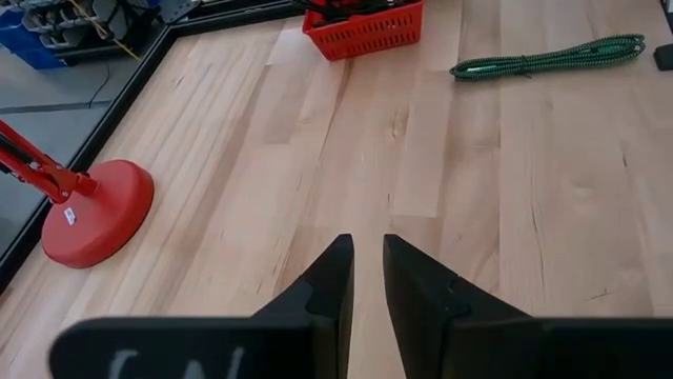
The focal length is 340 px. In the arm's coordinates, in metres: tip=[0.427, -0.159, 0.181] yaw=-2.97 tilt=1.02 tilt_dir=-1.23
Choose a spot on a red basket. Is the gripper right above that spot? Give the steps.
Red basket: pixel (386, 30)
Where the gripper would land: (417, 363)
Offset right in the picture ≈ 0.016 m, ignoring height (the point only appears left of the landing spot because of the viewpoint)
Offset up in the picture ≈ 0.361 m
Picture right, in the arm's axes = (cos(yaw), sin(yaw)) = (cos(-2.97), sin(-2.97)) = (-0.985, -0.171)
Picture up, in the arm's axes = (-sin(yaw), cos(yaw)) = (0.171, -0.985)
Move = offset right × picture right + offset up × picture up = 0.016 × (-0.985, -0.171) + 0.361 × (0.171, -0.985) = (0.046, -0.358) m
Target = tip + move = (0.427, -0.159) + (0.046, -0.358) = (0.473, -0.517) m
Length of the move = √(0.046² + (-0.358)²) = 0.361 m
Lined up (within 0.02 m)? 0.361 ≥ 0.02, so no
